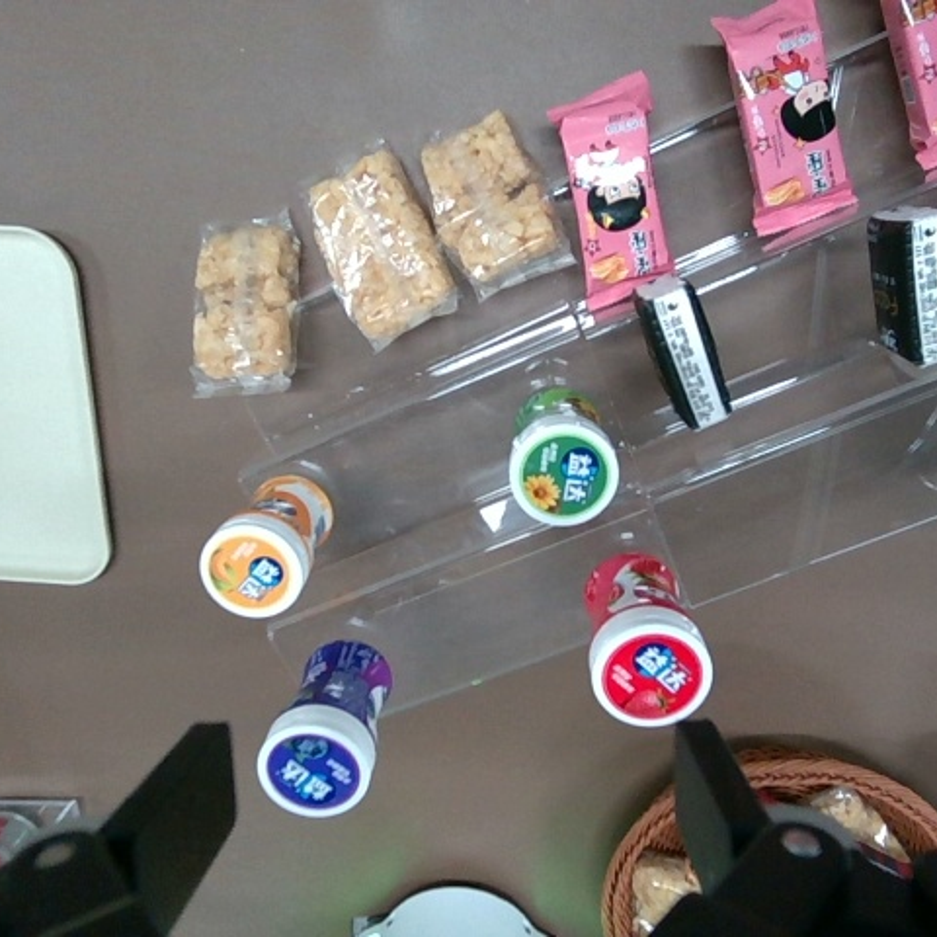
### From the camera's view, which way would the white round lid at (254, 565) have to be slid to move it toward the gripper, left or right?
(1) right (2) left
(1) right

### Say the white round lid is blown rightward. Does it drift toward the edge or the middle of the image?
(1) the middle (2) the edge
(1) the middle

